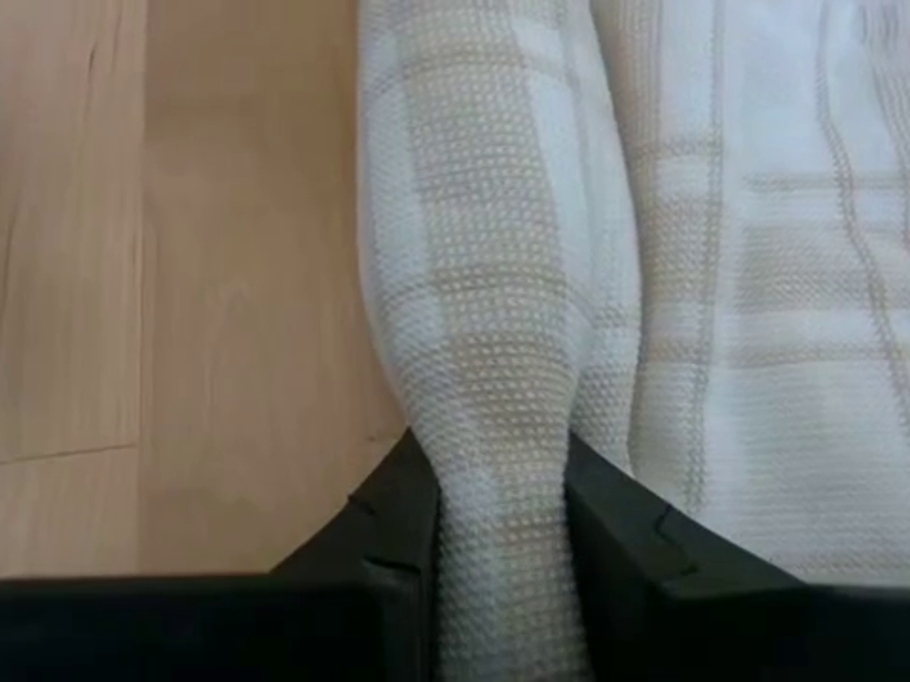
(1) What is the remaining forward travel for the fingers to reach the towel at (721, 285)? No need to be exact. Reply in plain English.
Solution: Looking down the gripper's axis, the fingertips are behind the towel at (721, 285) by 15 millimetres.
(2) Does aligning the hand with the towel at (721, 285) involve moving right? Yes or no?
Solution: yes
